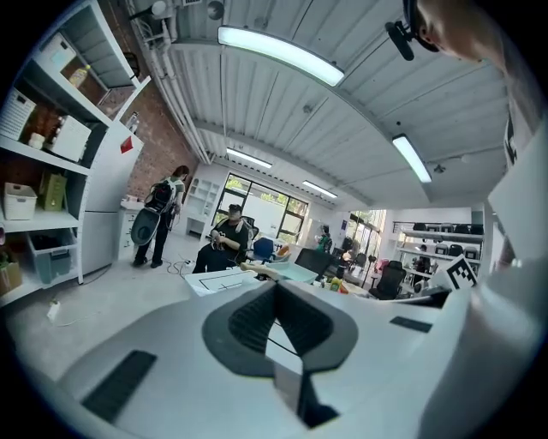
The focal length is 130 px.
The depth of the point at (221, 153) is 152.2 in.
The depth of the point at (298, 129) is 81.8 in.
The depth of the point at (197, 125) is 92.2 in.
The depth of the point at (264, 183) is 175.1 in.
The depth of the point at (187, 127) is 81.8 in.
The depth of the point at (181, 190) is 58.6 in.
